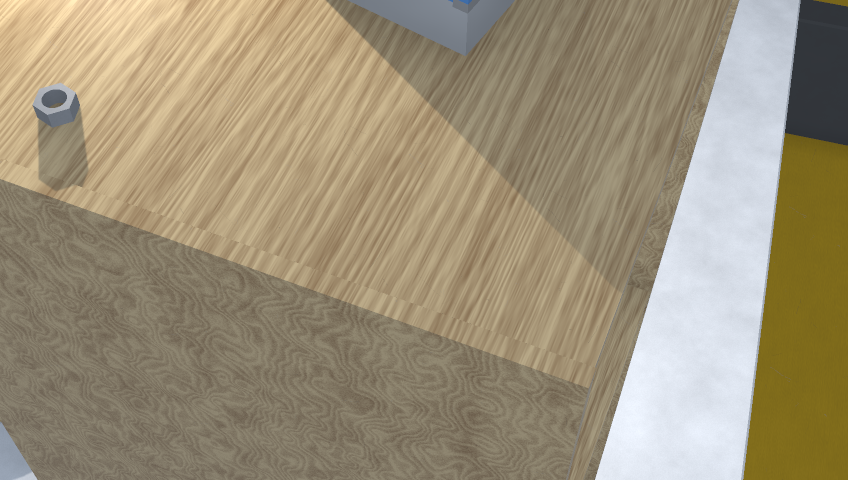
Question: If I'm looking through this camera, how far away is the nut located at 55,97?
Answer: 15.9 inches

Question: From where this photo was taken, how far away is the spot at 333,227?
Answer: 14.8 inches

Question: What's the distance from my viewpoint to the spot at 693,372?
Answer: 38.3 inches

